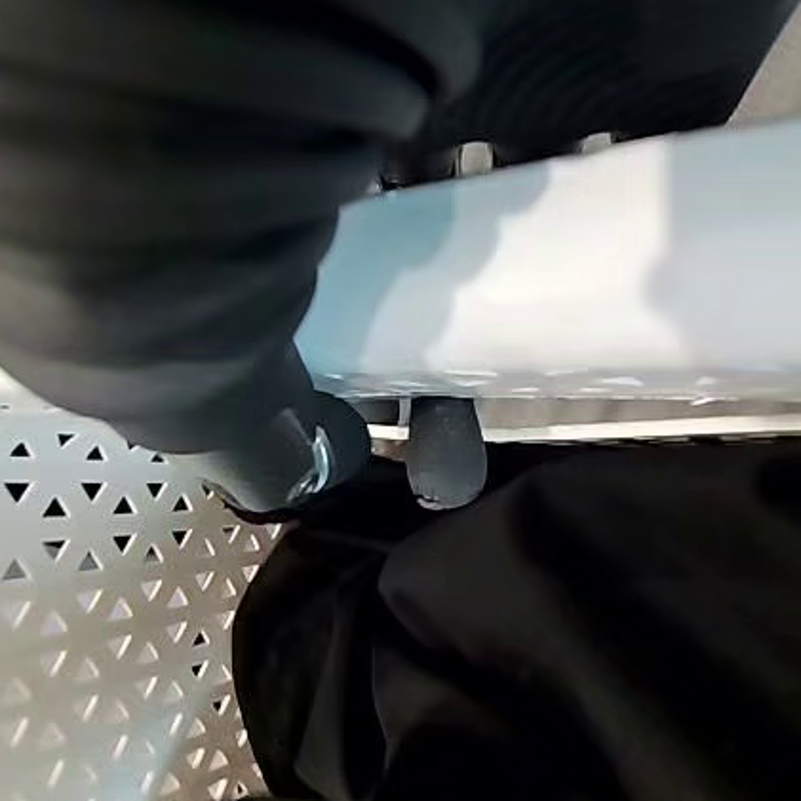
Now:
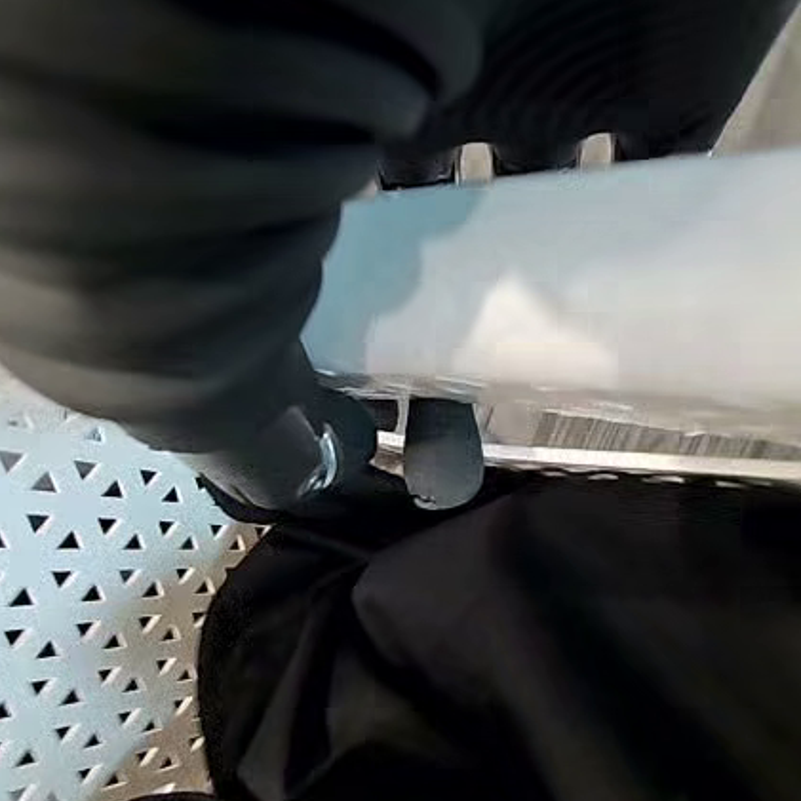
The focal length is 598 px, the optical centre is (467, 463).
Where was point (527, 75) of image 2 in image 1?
on the gripper
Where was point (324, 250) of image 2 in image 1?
on the gripper
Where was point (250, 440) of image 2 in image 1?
on the gripper
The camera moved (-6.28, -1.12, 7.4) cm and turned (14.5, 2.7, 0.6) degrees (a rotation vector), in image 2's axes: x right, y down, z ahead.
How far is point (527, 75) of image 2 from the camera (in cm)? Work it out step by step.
In image 1: it moves with the camera, so can't triangulate
Depth by eye ≈ 6.8 cm
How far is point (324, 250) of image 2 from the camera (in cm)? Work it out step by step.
In image 1: it moves with the camera, so can't triangulate
Depth by eye ≈ 6.7 cm
